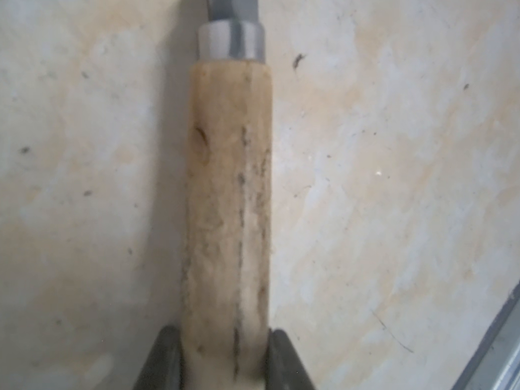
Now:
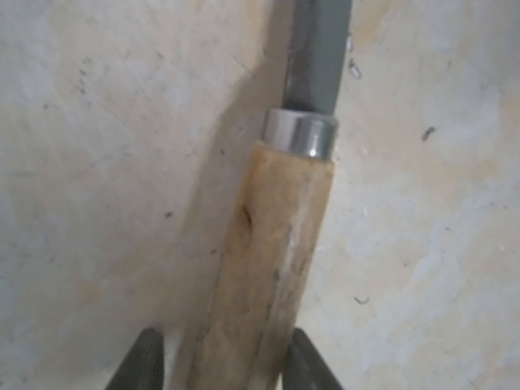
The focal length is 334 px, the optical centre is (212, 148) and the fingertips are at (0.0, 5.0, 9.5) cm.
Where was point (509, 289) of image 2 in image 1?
[390, 214]
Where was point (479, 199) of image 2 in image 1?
[352, 126]
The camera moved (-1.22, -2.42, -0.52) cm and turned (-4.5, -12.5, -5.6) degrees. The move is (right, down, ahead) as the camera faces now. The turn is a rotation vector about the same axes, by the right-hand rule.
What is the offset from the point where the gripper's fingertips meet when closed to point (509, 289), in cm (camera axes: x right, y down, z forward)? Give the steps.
In image 1: (390, 214)
Lens distortion: small
Without the rotation = (390, 214) rotated by (4.5, 12.5, 5.6) degrees = (486, 218)
Disparity in y = 218 - 289 = -71 px
Pixels from centre = 218 - 148 = 70 px
Depth = (focal length · move down - pixels from centre · move ahead) / disparity = (334 · (-2.42) - 70 · (-0.52)) / (-71) = (-808.28 - (-36.4)) / (-71) = -771.88 / (-71) = 10.9 cm
Right of the camera ≈ 9.7 cm
Down from the camera ≈ 4.3 cm
Offset = (right, down, depth) - fingertips = (9.7, 4.3, 10.9) - (0.0, 5.0, 9.5) = (9.7, -0.7, 1.4) cm
Is that point where the fingertips would close? no
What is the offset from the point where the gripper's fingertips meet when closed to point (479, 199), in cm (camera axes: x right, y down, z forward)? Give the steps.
In image 1: (352, 126)
Lens distortion: small
Without the rotation = (352, 126) rotated by (4.5, 12.5, 5.6) degrees = (453, 114)
Disparity in y = 114 - 199 = -85 px
Pixels from centre = 114 - 148 = -34 px
Depth = (focal length · move down - pixels from centre · move ahead) / disparity = (334 · (-2.42) - (-34) · (-0.52)) / (-85) = (-808.28 - 17.68) / (-85) = -825.96 / (-85) = 9.7 cm
Right of the camera = (x - centre x) · depth / focal length = (479 - 212) · 9.7 / 334 = 7.8 cm
Down from the camera = (y - centre y) · depth / focal length = (199 - 148) · 9.7 / 334 = 1.5 cm
Offset = (right, down, depth) - fingertips = (7.8, 1.5, 9.7) - (0.0, 5.0, 9.5) = (7.8, -3.5, 0.2) cm
Is that point where the fingertips would close? no
